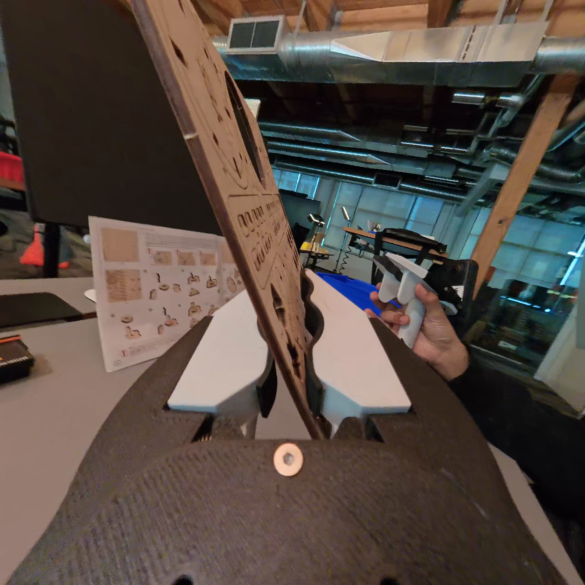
<question>From the camera, how far is the grey table located at 47,427?</question>
<answer>8 inches</answer>
<question>So how far is the small black box located at 12,357 from the grey table located at 47,427?</question>
<answer>3 inches</answer>
<question>the printed instruction sheet located at 151,284 vs the small black box located at 12,357, which is further away</question>
<answer>the printed instruction sheet</answer>
<question>From the camera's viewpoint, is point 9,549 closer in than point 569,149?</question>
<answer>yes</answer>
<question>What is the true 3D distance from point 9,549 to the printed instruction sheet located at 151,284?</question>
<answer>9 inches</answer>
<question>What is the depth value of point 397,232?</question>
<answer>69 inches</answer>
<question>Point 581,89 nearer to the lens than point 481,184?</question>
<answer>yes</answer>
